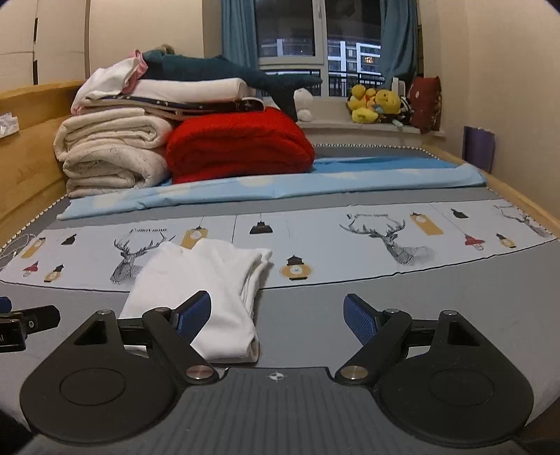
- At what distance from the camera does the spot at (215, 345) appear?
A. 12.3 inches
B. 22.5 inches
C. 3.7 inches
D. 6.7 inches
- A.
- Find out if the spot at (225, 138) is farther than 15 inches from the camera
A. Yes
B. No
- A.
- Am I right that the spot at (334, 91) is closer to the camera than the spot at (485, 111), or not?
A. Yes
B. No
- B.
- So is the spot at (193, 28) further from the camera than 21 inches, would you say?
A. Yes
B. No
- A.
